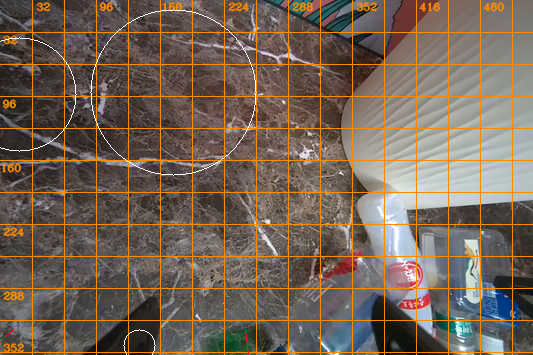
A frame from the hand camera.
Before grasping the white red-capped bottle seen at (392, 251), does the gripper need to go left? Nope.
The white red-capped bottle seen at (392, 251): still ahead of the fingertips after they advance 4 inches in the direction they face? Yep.
